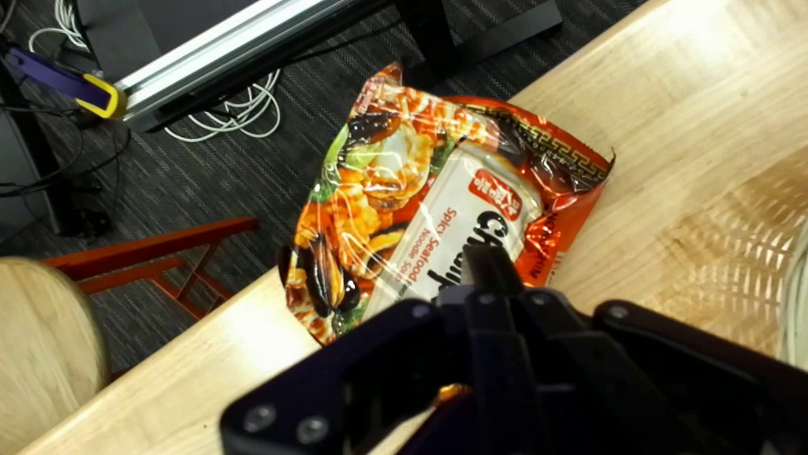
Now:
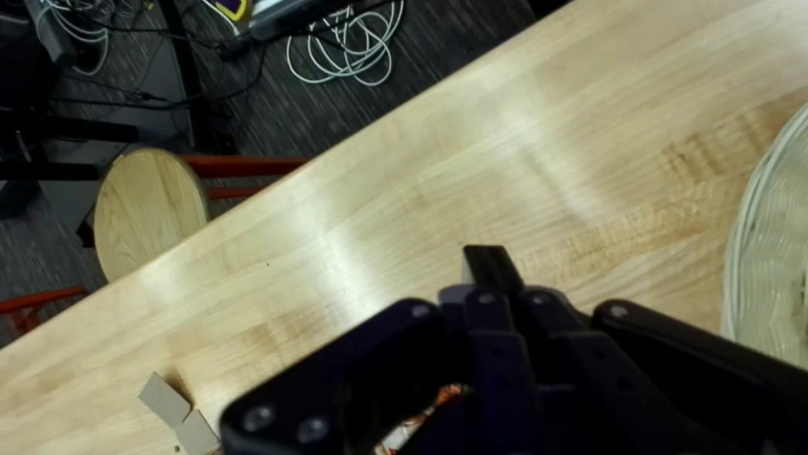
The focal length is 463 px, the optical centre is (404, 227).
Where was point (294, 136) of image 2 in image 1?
[181, 201]
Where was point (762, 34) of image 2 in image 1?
[733, 109]
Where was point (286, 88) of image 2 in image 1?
[164, 151]
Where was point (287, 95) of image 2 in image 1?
[166, 158]
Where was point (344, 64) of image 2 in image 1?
[228, 119]
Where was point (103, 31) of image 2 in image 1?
out of view
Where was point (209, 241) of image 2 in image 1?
[118, 408]
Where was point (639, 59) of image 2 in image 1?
[614, 143]
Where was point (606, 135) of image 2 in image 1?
[594, 227]
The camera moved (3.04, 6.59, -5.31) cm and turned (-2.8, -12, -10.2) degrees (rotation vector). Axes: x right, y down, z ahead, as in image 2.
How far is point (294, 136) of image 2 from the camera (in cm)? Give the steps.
Same point in image 1: (181, 201)
Lens distortion: small
Without the rotation = (181, 201) rotated by (2.8, 12, 10.2) degrees = (299, 153)
Disparity in y = 153 - 136 = 17 px
Pixels from centre = 153 - 227 = -74 px
Depth = (focal length · move down - pixels from centre · move ahead) / disparity = (463 · 6.59 - (-74) · (-5.31)) / 17 = (3051.17 - 392.94) / 17 = 2658.23 / 17 = 156.4 cm
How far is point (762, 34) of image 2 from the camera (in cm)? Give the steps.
Same point in image 1: (733, 109)
Lens distortion: small
Without the rotation = (733, 109) rotated by (2.8, 12, 10.2) degrees = (936, 141)
Disparity in x = 936 - 762 = 174 px
Pixels from centre = 936 - 404 = 532 px
Depth = (focal length · move right - pixels from centre · move ahead) / disparity = (463 · 3.04 - 532 · (-5.31)) / 174 = (1407.52 - (-2824.92)) / 174 = 4232.44 / 174 = 24.3 cm
